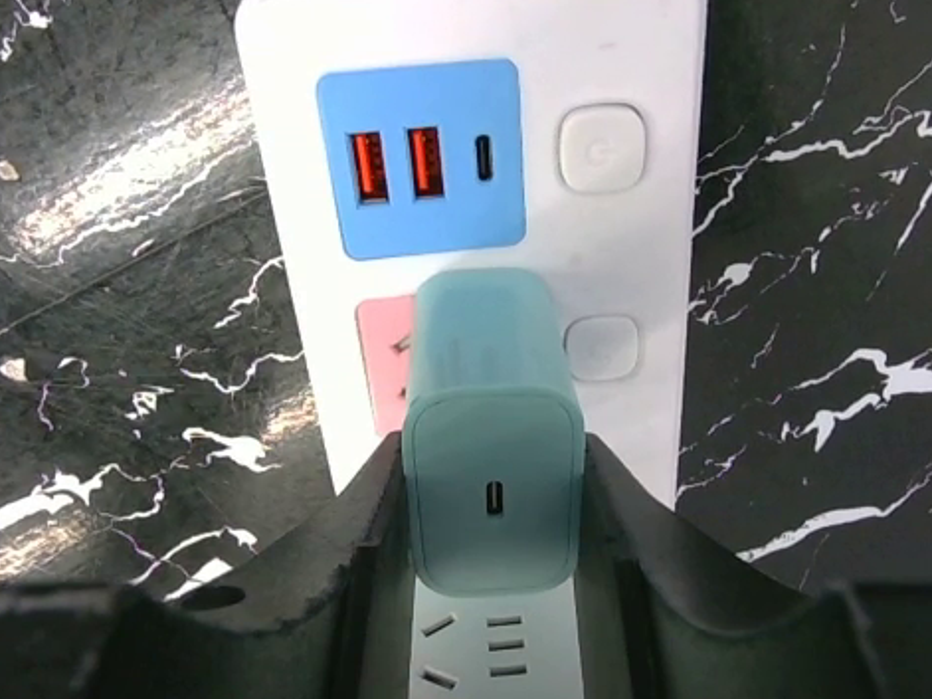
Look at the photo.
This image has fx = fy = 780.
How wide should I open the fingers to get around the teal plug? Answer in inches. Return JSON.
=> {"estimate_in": 1.1}
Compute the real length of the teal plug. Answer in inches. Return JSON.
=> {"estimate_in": 2.3}
